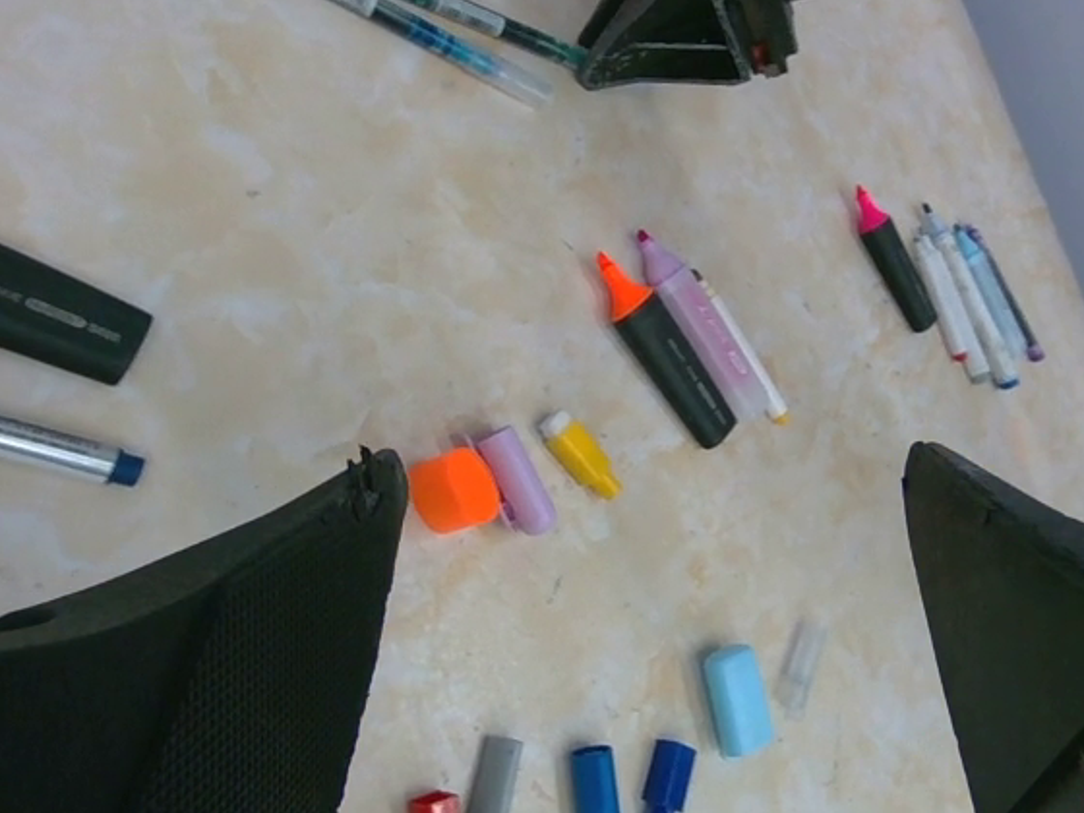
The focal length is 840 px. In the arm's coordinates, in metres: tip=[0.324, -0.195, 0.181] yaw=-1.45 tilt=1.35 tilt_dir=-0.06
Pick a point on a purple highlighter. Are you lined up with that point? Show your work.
Purple highlighter: at (672, 279)
Spot straight below the gripper: (350, 581)
Error right in the image ~ 0.121 m
Error up in the image ~ 0.145 m
Image right, in the arm's axes = (cos(yaw), sin(yaw)) = (cos(-1.45), sin(-1.45)) = (0.121, -0.993)
Image up, in the arm's axes = (-sin(yaw), cos(yaw)) = (0.993, 0.121)
Move = error right * image right + error up * image up = 0.121 * (0.121, -0.993) + 0.145 * (0.993, 0.121) = (0.159, -0.103) m
Goal = tip + move = (0.324, -0.195) + (0.159, -0.103) = (0.483, -0.298) m
Distance to move = sqrt(0.159**2 + (-0.103)**2) = 0.189 m
Lined up (within 0.02 m)? 0.189 >= 0.02, so no
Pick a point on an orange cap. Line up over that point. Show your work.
Orange cap: at (450, 482)
Spot straight below the gripper: (350, 581)
Error right in the image ~ 0.019 m
Error up in the image ~ 0.029 m
Image right, in the arm's axes = (cos(yaw), sin(yaw)) = (cos(-1.45), sin(-1.45)) = (0.121, -0.993)
Image up, in the arm's axes = (-sin(yaw), cos(yaw)) = (0.993, 0.121)
Move = error right * image right + error up * image up = 0.019 * (0.121, -0.993) + 0.029 * (0.993, 0.121) = (0.031, -0.015) m
Goal = tip + move = (0.324, -0.195) + (0.031, -0.015) = (0.355, -0.210) m
Distance to move = sqrt(0.031**2 + (-0.015)**2) = 0.034 m
Already lined up (within 0.02 m)? 0.034 >= 0.02, so no
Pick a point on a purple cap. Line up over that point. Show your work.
Purple cap: at (529, 510)
Spot straight below the gripper: (350, 581)
Error right in the image ~ 0.053 m
Error up in the image ~ 0.028 m
Image right, in the arm's axes = (cos(yaw), sin(yaw)) = (cos(-1.45), sin(-1.45)) = (0.121, -0.993)
Image up, in the arm's axes = (-sin(yaw), cos(yaw)) = (0.993, 0.121)
Move = error right * image right + error up * image up = 0.053 * (0.121, -0.993) + 0.028 * (0.993, 0.121) = (0.034, -0.049) m
Goal = tip + move = (0.324, -0.195) + (0.034, -0.049) = (0.358, -0.244) m
Distance to move = sqrt(0.034**2 + (-0.049)**2) = 0.060 m
Already lined up (within 0.02 m)? 0.060 >= 0.02, so no
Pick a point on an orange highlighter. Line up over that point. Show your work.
Orange highlighter: at (661, 347)
Spot straight below the gripper: (350, 581)
Error right in the image ~ 0.115 m
Error up in the image ~ 0.109 m
Image right, in the arm's axes = (cos(yaw), sin(yaw)) = (cos(-1.45), sin(-1.45)) = (0.121, -0.993)
Image up, in the arm's axes = (-sin(yaw), cos(yaw)) = (0.993, 0.121)
Move = error right * image right + error up * image up = 0.115 * (0.121, -0.993) + 0.109 * (0.993, 0.121) = (0.122, -0.101) m
Goal = tip + move = (0.324, -0.195) + (0.122, -0.101) = (0.446, -0.296) m
Distance to move = sqrt(0.122**2 + (-0.101)**2) = 0.158 m
Already lined up (within 0.02 m)? 0.158 >= 0.02, so no
